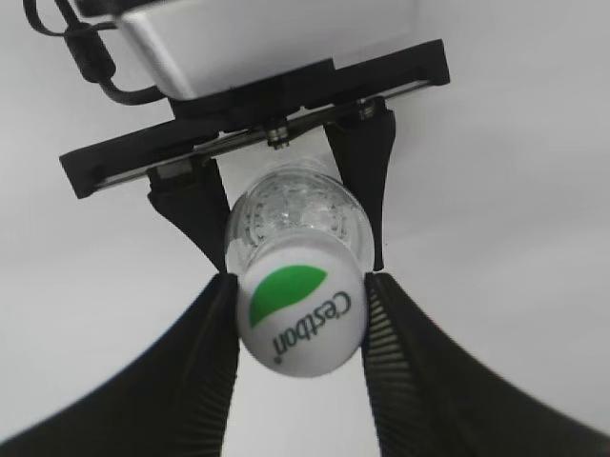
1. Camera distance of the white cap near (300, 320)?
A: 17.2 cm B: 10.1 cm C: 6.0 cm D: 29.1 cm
B
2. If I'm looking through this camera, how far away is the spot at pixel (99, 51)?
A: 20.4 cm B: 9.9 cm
A
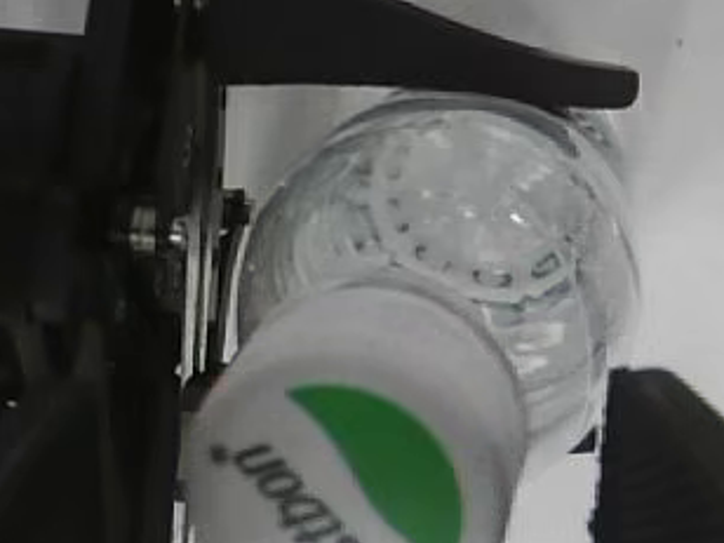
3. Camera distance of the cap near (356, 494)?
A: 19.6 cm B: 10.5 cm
B
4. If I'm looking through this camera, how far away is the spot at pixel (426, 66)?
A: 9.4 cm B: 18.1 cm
B
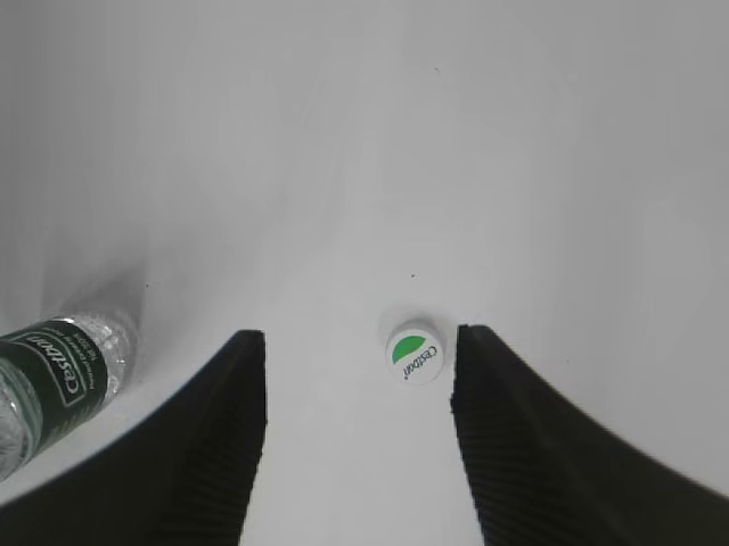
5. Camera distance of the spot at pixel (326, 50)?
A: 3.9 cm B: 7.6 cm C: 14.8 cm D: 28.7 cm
D
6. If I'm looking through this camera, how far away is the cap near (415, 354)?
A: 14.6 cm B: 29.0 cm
B
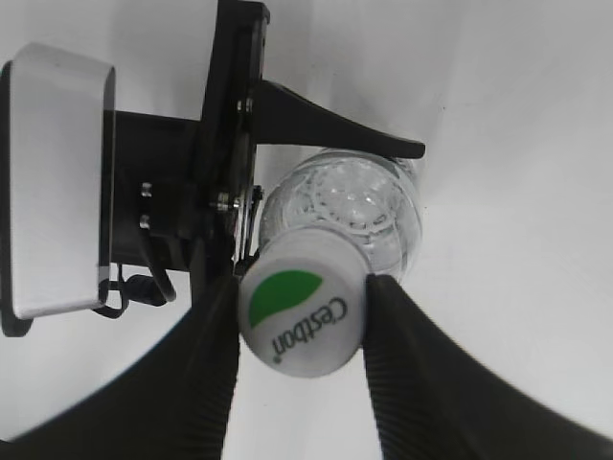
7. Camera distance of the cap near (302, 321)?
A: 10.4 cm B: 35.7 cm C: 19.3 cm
A
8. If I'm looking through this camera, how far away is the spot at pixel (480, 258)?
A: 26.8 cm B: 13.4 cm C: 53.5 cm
A
